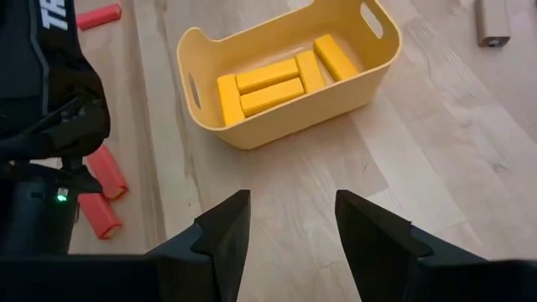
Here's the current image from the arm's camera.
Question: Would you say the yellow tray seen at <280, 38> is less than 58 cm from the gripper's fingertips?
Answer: Yes

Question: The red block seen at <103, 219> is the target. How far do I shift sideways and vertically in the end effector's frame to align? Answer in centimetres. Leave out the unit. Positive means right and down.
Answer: (-19.4, 11.8)

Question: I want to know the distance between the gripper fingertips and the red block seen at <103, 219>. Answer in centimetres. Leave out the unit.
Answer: 27.5

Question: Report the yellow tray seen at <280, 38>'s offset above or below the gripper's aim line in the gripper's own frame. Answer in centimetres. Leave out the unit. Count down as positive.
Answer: -7.0

